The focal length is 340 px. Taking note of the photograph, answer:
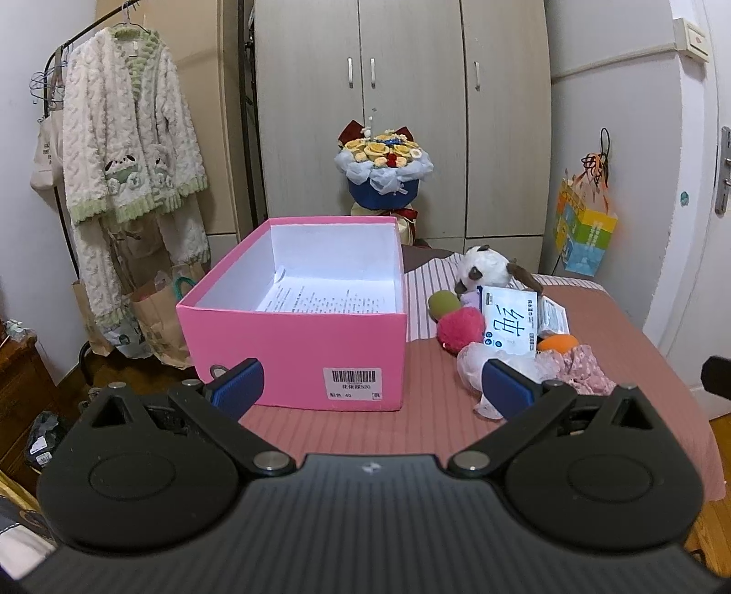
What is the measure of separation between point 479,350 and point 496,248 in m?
1.020

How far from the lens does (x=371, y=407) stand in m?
0.300

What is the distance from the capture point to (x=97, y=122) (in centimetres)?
62.9

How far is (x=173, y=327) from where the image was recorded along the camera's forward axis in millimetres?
1028

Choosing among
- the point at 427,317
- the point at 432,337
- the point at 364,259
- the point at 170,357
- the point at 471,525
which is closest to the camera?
the point at 471,525

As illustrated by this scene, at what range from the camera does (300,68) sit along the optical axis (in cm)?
93.1

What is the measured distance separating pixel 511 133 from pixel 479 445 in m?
1.224

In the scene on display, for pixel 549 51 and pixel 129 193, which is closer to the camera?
pixel 129 193

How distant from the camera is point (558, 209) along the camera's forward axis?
0.959m

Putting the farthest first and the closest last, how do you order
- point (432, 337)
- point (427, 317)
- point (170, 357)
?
point (170, 357), point (427, 317), point (432, 337)

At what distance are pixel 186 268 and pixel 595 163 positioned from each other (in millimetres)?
1390

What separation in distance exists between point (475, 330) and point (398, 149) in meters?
0.639

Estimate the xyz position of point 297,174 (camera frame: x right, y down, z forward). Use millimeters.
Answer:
(-239, -358, 1084)

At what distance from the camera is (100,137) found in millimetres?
655

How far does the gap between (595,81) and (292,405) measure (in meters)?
1.152

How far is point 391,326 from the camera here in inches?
10.22

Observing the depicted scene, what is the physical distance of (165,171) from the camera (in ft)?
3.106

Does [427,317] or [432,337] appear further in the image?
[427,317]

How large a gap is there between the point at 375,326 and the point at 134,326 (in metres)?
1.210

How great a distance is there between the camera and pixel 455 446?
0.262 metres

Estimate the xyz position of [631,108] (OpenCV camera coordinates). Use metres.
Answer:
(0.684, -0.450, 0.599)

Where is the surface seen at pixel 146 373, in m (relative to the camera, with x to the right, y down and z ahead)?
(-0.982, 0.405, 1.235)

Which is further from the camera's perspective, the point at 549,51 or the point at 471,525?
the point at 549,51
